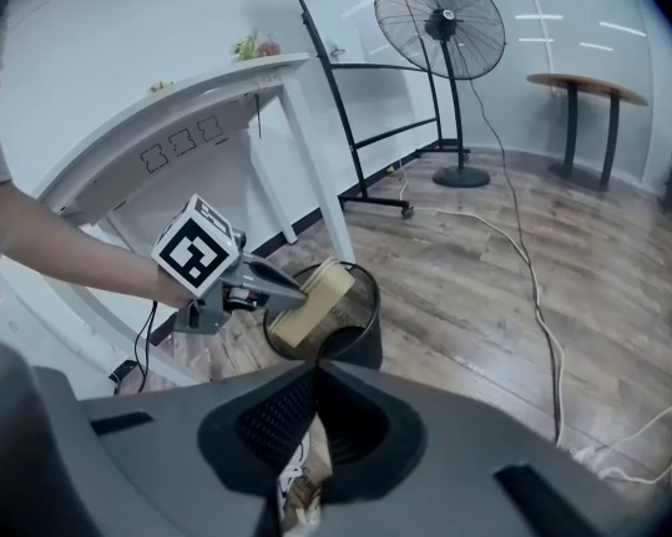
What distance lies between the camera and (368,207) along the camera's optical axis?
3.923 ft

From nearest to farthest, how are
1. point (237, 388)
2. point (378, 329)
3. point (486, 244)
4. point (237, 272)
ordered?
point (237, 388) < point (237, 272) < point (378, 329) < point (486, 244)

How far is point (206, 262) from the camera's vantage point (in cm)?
16.0

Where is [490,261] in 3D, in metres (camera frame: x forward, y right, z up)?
(0.599, 0.581, 0.028)

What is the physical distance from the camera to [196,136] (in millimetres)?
413

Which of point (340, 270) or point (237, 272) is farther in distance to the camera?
point (340, 270)

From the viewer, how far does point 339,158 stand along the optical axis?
1.20 metres

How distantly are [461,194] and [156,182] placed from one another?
64.46 inches

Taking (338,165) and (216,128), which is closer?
(216,128)

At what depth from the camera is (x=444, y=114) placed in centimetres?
174.8

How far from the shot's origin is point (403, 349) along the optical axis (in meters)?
0.49

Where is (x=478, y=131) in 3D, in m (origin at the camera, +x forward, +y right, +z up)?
(1.629, 1.700, 1.604)

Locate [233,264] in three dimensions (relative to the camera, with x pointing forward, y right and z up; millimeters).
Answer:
(206, -123, 5)

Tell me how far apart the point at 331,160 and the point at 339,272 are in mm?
1147

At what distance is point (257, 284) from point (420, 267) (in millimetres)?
636

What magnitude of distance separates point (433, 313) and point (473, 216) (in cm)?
62.5

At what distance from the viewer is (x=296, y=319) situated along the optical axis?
27.8cm

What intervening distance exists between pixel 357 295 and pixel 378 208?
69.0 centimetres

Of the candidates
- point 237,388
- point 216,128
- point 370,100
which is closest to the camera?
point 237,388

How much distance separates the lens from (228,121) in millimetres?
457

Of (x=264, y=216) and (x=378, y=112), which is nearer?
(x=264, y=216)

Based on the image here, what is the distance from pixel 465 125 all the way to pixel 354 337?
2697 mm

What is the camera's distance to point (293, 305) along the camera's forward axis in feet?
0.82
